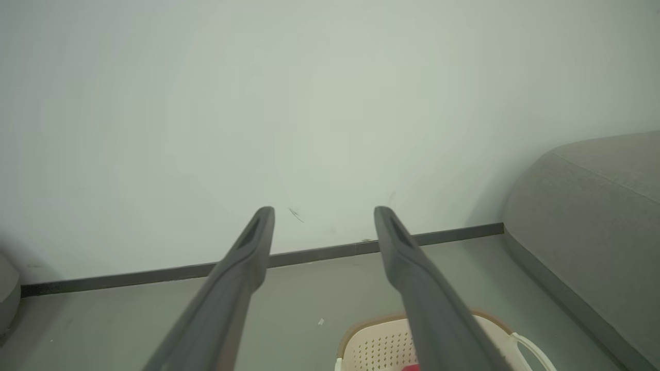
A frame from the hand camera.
How far off is pixel 422,185 from whoever took this picture? In centimetres, please.
Answer: around 66.8 cm
Give me the direct distance from pixel 155,166 to pixel 293,93. In centimetres, please.
Answer: around 34.6 cm
Estimate the camera's range to pixel 344,203. In centimetres, please.
Answer: around 66.7 cm
Could you check if pixel 504,188 is closer to the camera than 130 cm?
Answer: yes
